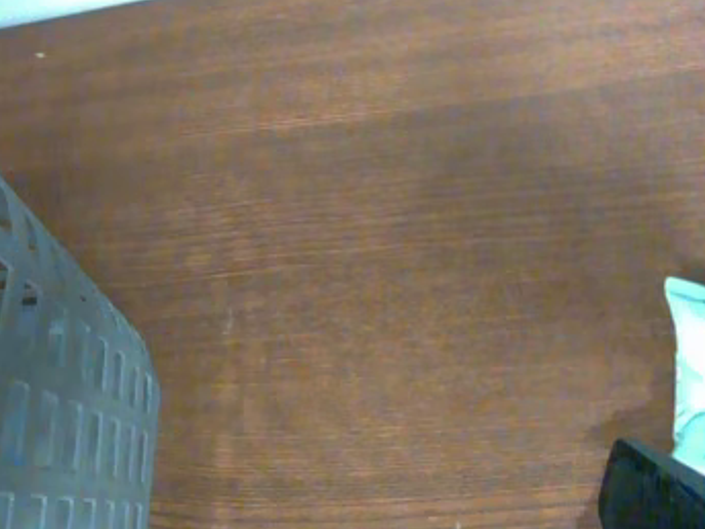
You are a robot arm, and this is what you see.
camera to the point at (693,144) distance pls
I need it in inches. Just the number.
16.9
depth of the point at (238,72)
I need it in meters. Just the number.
0.497
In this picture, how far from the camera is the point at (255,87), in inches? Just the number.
19.3
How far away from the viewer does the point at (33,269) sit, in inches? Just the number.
9.4
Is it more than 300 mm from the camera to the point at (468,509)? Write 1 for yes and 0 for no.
1
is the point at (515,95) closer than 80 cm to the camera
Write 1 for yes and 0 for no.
1
